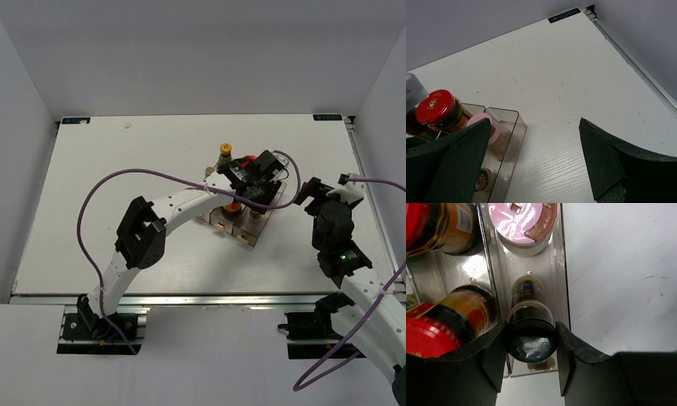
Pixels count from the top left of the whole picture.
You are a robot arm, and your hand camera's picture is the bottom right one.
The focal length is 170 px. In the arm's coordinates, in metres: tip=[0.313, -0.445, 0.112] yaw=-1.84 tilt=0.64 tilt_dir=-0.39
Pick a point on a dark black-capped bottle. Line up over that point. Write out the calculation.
Dark black-capped bottle: at (531, 342)
Where the gripper would land: (532, 324)
Error right in the image ≈ -0.003 m
Error up in the image ≈ -0.002 m
Image right, in the arm's axes = (cos(yaw), sin(yaw)) = (cos(-1.84), sin(-1.84)) = (-0.266, -0.964)
Image up, in the arm's axes = (-sin(yaw), cos(yaw)) = (0.964, -0.266)
Move = error right × image right + error up × image up = -0.003 × (-0.266, -0.964) + (-0.002) × (0.964, -0.266) = (-0.001, 0.003) m
Target = tip + move = (0.313, -0.445) + (-0.001, 0.003) = (0.312, -0.442) m
Distance to move = √((-0.001)² + 0.003²) = 0.003 m
Lined up to begin with (within 0.02 m)? 0.003 < 0.02, so yes
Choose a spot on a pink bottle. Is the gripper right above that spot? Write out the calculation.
Pink bottle: at (522, 222)
Where the gripper would land: (532, 324)
Error right in the image ≈ -0.007 m
Error up in the image ≈ 0.080 m
Image right, in the arm's axes = (cos(yaw), sin(yaw)) = (cos(-1.84), sin(-1.84)) = (-0.266, -0.964)
Image up, in the arm's axes = (-sin(yaw), cos(yaw)) = (0.964, -0.266)
Move = error right × image right + error up × image up = -0.007 × (-0.266, -0.964) + 0.080 × (0.964, -0.266) = (0.079, -0.015) m
Target = tip + move = (0.313, -0.445) + (0.079, -0.015) = (0.392, -0.460) m
Distance to move = √(0.079² + (-0.015)²) = 0.080 m
Lined up (within 0.02 m)? 0.080 ≥ 0.02, so no
